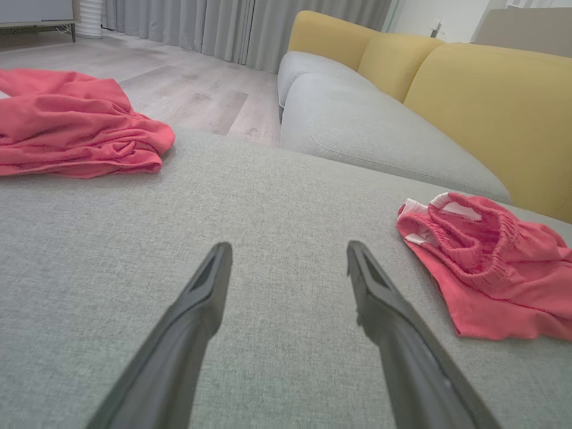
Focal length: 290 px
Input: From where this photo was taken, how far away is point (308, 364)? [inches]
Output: ~7 in.
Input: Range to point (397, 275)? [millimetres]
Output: ~242 mm.
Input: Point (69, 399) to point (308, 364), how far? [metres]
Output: ~0.12 m.
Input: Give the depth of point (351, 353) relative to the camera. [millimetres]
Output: ~179 mm.
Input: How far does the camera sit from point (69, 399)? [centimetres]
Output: ~13 cm.
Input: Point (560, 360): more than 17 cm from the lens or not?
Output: Yes.
